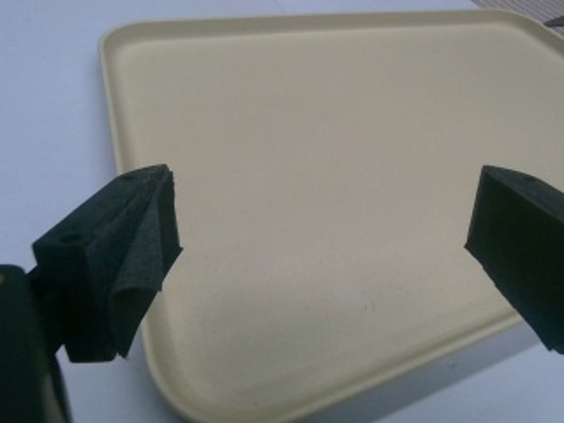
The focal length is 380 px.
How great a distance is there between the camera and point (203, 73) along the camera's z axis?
0.29 meters

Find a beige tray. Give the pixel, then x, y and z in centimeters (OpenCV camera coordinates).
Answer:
(356,177), at (4.9, -2.2, 24.5)

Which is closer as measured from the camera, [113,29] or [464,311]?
[464,311]

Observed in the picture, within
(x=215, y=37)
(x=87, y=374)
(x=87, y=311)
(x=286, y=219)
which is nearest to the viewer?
(x=87, y=311)

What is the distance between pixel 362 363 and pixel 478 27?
37.1cm

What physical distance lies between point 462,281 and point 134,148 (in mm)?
209

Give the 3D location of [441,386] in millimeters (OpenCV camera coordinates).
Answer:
(74, 82, 173)

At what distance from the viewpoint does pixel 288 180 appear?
239 millimetres

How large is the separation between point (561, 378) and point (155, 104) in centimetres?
28.6

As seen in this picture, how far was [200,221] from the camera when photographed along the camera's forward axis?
8.49 inches

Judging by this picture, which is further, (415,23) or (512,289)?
(415,23)

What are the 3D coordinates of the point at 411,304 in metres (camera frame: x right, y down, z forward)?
(0.068, 0.048, 0.196)

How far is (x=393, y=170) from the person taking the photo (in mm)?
252

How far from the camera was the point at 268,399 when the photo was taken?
0.16 metres

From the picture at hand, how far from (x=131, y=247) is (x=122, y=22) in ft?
1.01

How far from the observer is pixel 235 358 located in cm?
17.3

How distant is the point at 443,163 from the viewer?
0.851 ft

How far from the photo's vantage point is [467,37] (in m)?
0.36
